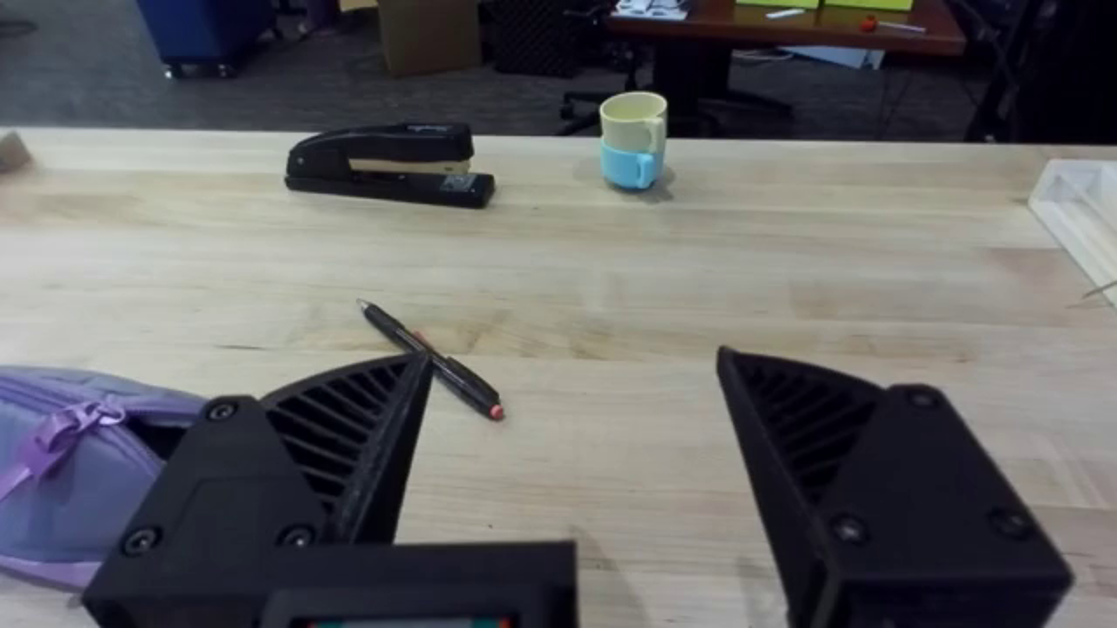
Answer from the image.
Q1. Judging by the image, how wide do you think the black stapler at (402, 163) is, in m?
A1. Around 0.064 metres across.

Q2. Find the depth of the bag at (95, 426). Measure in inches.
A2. It's about 10.9 inches away.

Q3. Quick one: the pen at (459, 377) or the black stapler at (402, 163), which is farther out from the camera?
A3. The black stapler sits farther back.

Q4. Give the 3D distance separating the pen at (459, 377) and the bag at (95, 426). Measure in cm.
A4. Around 17.5 centimetres, point to point.

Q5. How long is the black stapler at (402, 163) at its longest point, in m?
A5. around 0.157 metres

